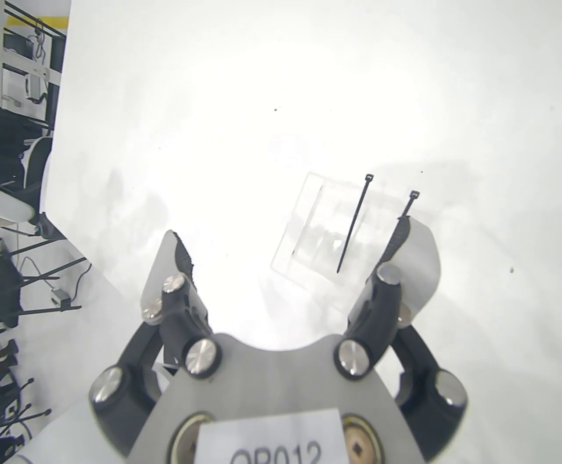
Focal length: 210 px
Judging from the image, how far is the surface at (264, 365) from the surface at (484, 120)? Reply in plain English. ~210 millimetres
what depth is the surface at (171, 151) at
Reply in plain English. I'd say 289 millimetres.
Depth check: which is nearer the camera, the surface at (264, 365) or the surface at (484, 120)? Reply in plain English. Pretty sure it's the surface at (264, 365).
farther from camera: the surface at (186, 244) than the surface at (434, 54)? Yes.
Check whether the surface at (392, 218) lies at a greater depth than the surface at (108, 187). No.
